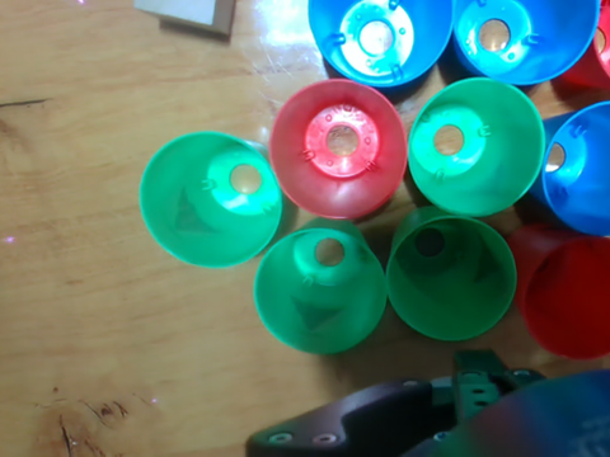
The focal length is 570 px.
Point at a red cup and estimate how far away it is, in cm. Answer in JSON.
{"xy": [581, 293], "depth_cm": 40.5}
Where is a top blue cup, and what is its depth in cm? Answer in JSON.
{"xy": [380, 37], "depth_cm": 39.2}
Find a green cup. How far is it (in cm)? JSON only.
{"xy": [451, 264], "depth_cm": 42.0}
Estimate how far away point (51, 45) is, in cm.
38.2
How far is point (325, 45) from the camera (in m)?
0.354
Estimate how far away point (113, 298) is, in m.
0.422
